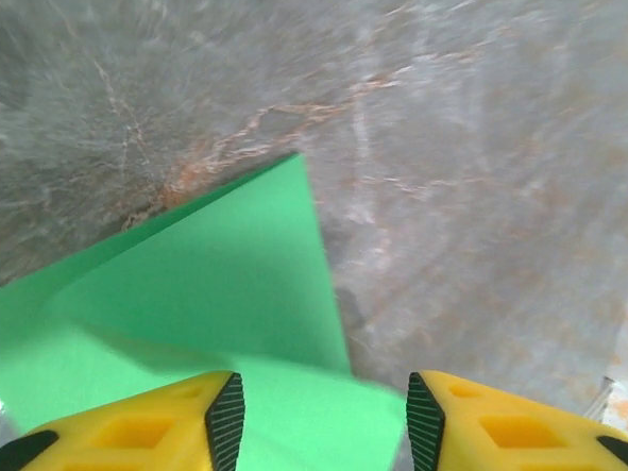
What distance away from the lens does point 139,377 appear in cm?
11.3

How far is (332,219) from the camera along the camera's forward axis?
14.4 cm

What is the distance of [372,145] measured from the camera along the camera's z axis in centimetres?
14.6

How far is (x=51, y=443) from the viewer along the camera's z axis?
0.202 feet

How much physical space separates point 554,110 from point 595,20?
0.056m

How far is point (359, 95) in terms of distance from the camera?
135mm

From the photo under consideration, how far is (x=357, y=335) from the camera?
173mm

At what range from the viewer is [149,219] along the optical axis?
104 mm

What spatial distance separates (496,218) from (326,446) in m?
0.142

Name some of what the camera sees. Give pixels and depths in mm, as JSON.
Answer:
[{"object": "green paper", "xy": [228, 297], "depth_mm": 124}]

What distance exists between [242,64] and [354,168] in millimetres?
53

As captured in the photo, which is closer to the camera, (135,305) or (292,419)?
(135,305)

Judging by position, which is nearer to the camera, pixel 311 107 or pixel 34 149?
pixel 34 149

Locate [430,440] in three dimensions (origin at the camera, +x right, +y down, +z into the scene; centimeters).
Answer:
(2.3, 4.0, 8.2)

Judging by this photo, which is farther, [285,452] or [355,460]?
[355,460]

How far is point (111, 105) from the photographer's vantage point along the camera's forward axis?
0.091 metres

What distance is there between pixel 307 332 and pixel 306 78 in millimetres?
85

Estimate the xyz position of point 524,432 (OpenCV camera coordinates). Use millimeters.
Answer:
(36, 34, 71)
